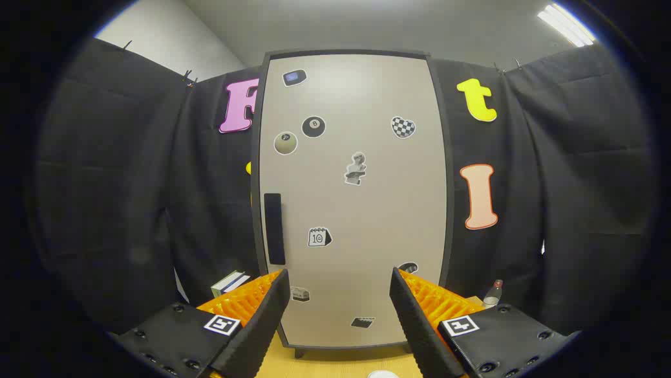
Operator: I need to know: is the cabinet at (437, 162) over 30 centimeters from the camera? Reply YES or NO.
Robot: YES
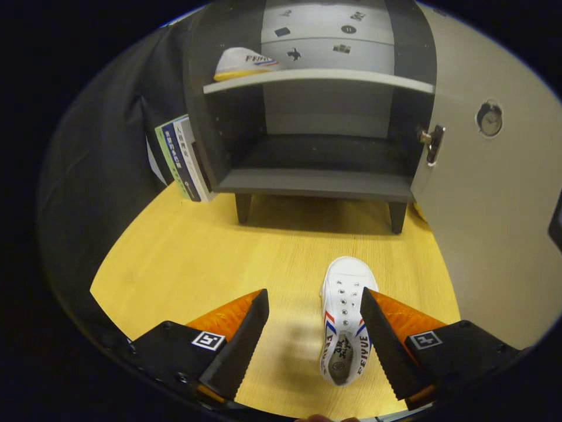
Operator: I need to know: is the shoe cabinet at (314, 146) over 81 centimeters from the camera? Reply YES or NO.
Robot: NO
